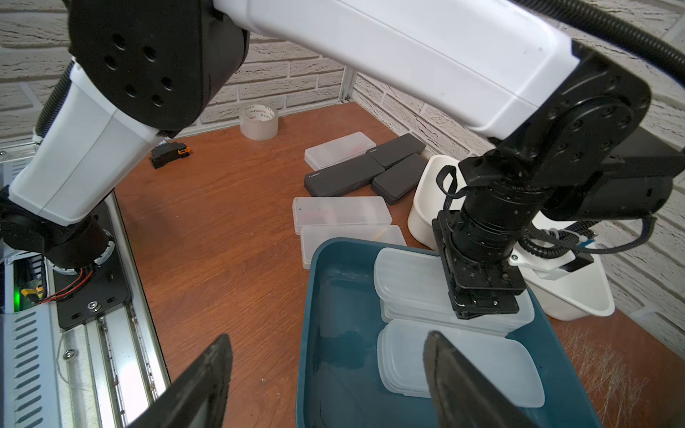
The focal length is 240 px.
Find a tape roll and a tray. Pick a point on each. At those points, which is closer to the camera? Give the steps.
Tape roll: pixel (267, 113), depth ≈ 64.3 cm
Tray: pixel (343, 397), depth ≈ 30.0 cm
Comparison: 30.0 < 64.3
Closer: tray
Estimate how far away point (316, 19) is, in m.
0.120
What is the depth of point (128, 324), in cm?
30.8
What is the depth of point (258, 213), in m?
0.464
